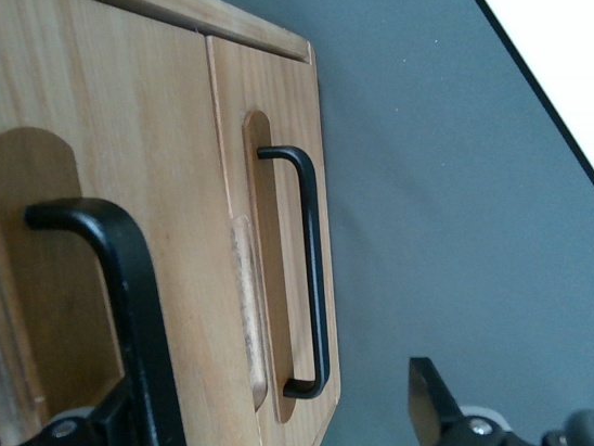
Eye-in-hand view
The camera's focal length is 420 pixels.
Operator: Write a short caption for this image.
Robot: Wooden cabinet with black handles
Operator: Between the spot at (253, 16) and the point at (276, 85), how far is it, in mm? Leave out the unit.
Robot: 46
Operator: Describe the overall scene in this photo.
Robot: A light wooden cabinet with two black bar handles mounted on darker wooden backing strips stands on the left. A plain blue-grey surface fills the right side, with a bright white area in the top corner. Dark gripper parts show along the bottom edge.
Operator: How far does the camera sit from the point at (276, 85), in mm? Leave out the unit.
Robot: 284
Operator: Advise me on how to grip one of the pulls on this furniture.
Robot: Close the gripper around the straight middle of the bar, then pull steadily away from the wooden front.
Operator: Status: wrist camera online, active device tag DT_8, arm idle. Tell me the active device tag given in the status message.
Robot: The active device tag is DT_8.
